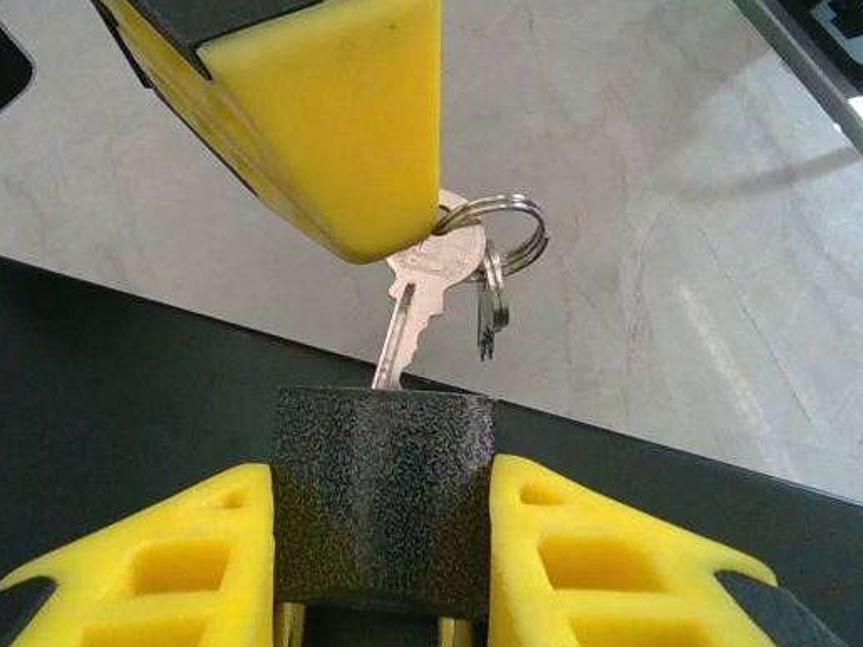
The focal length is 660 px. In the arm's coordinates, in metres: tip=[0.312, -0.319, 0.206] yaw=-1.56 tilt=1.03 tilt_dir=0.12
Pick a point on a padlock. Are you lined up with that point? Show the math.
Padlock: at (381, 496)
Spot straight below the gripper: (383, 504)
Error right in the image ≈ 0.001 m
Error up in the image ≈ -0.001 m
Image right, in the arm's axes = (cos(yaw), sin(yaw)) = (cos(-1.56), sin(-1.56)) = (0.011, -1.000)
Image up, in the arm's axes = (-sin(yaw), cos(yaw)) = (1.000, 0.011)
Move = error right · image right + error up · image up = 0.001 · (0.011, -1.000) + (-0.001) · (1.000, 0.011) = (-0.001, -0.001) m
New position = tip + move = (0.312, -0.319) + (-0.001, -0.001) = (0.311, -0.320) m
Length of the move = √((-0.001)² + (-0.001)²) = 0.001 m
Lined up (within 0.02 m)? 0.001 < 0.02, so yes
